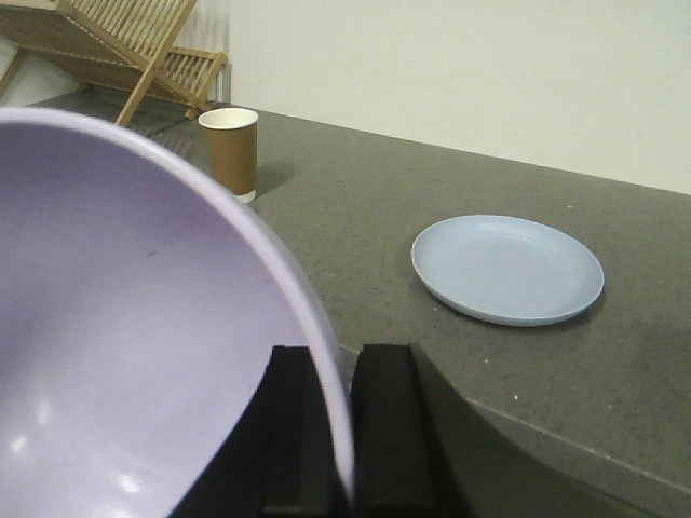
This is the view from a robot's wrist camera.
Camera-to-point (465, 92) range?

It's 1008 mm away.

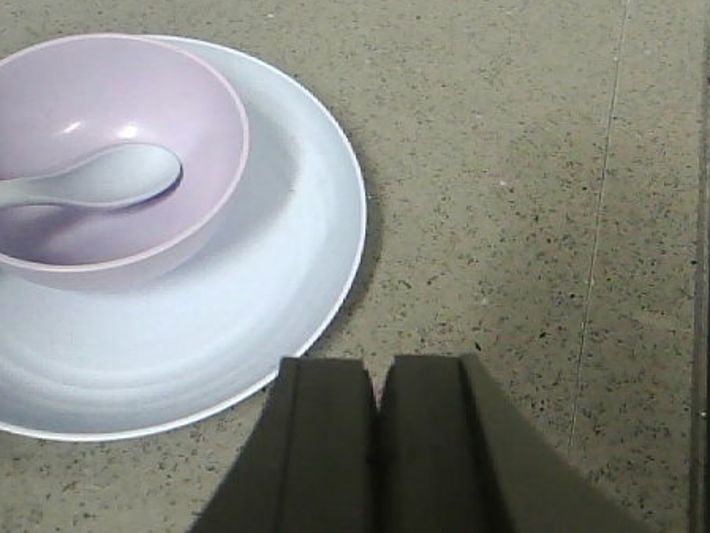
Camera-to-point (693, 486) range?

It's 348 mm away.

